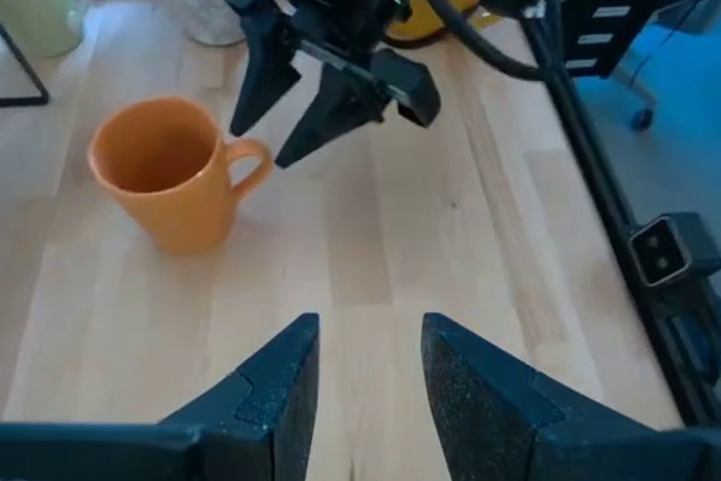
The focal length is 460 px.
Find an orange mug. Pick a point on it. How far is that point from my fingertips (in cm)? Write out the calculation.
Where the fingertips would meet: pixel (368, 330), depth ≈ 11.0 cm
Orange mug: pixel (162, 158), depth ≈ 36.1 cm
Ahead = object depth − fingertip depth = 36.1 − 11.0 = 25.1 cm
Right of the fingertips ≈ -13.9 cm
Down from the fingertips ≈ -9.1 cm
Total distance = √(ahead² + right² + down²) = √(25.1² + (-13.9)² + (-9.1)²) = 30.1 cm
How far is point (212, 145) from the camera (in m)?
0.341
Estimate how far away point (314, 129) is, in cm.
31.1
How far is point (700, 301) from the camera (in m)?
0.320
